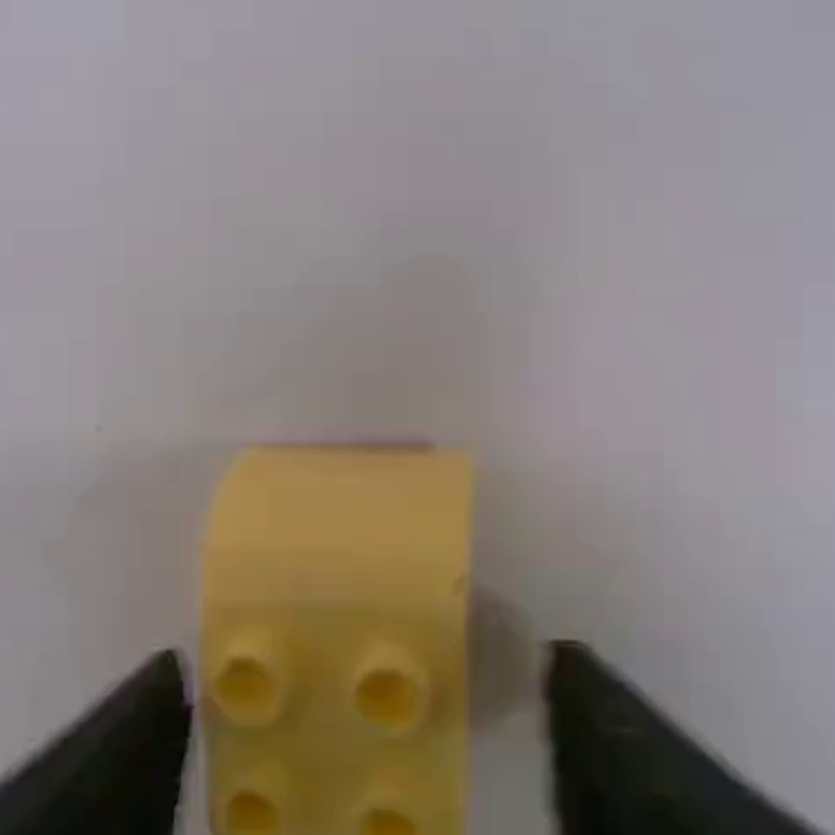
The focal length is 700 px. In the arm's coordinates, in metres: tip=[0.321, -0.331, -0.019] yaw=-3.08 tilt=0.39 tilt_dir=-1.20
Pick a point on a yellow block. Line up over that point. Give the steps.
Yellow block: pixel (335, 532)
Where the gripper would land: (369, 683)
Gap right in the image ≈ 0.000 m
Gap up in the image ≈ 0.026 m
Image right, in the arm's axes = (cos(yaw), sin(yaw)) = (cos(-3.08), sin(-3.08)) = (-0.998, -0.062)
Image up, in the arm's axes = (-sin(yaw), cos(yaw)) = (0.062, -0.998)
Move = gap right × image right + gap up × image up = 0.000 × (-0.998, -0.062) + 0.026 × (0.062, -0.998) = (0.002, -0.026) m
Target = tip + move = (0.321, -0.331) + (0.002, -0.026) = (0.323, -0.357) m
Length of the move = √(0.002² + (-0.026)²) = 0.026 m
Lined up to begin with (within 0.02 m)? 0.026 ≥ 0.02, so no
